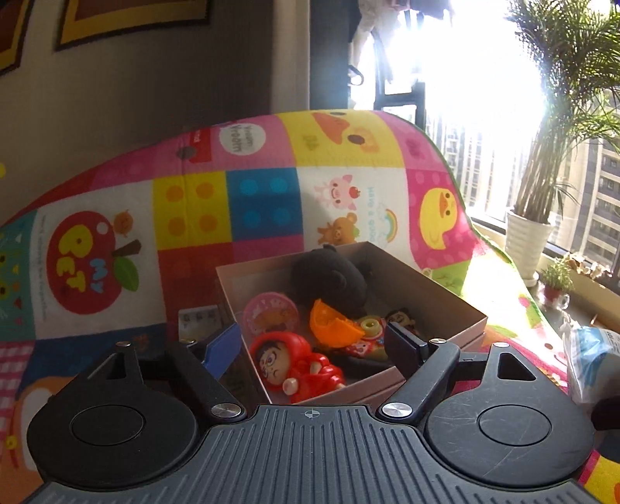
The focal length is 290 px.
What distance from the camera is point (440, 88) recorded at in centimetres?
212.3

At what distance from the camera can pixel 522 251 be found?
51.20 inches

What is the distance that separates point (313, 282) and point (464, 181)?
239.6cm

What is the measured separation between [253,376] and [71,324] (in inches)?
10.81

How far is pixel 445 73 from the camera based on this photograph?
2.017 m

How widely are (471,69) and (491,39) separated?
1.195 ft

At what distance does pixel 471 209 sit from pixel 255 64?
2105mm

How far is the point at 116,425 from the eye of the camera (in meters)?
0.045

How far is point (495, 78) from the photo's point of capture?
5.230ft

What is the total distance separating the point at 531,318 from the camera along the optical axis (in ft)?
1.232

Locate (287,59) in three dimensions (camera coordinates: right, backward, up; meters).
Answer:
(-0.049, -0.543, 0.442)

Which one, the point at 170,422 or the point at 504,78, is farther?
the point at 504,78

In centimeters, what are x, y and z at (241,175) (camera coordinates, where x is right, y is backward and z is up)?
(-9.1, -37.0, 10.7)

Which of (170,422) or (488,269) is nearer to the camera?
(170,422)

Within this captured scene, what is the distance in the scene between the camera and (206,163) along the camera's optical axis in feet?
1.180

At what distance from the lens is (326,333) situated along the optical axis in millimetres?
245

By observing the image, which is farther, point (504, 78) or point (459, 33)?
point (459, 33)

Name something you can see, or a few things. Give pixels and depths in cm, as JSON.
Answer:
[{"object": "white pot", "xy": [527, 240], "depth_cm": 125.3}, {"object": "pinkish cardboard box", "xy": [446, 310], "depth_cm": 25.7}, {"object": "black plush", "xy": [329, 279], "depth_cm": 27.8}, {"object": "pink round toy", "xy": [271, 314], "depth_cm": 27.1}, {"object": "colourful play mat", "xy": [194, 217], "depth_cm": 34.2}, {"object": "orange capsule shell", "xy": [333, 326], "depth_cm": 24.7}]
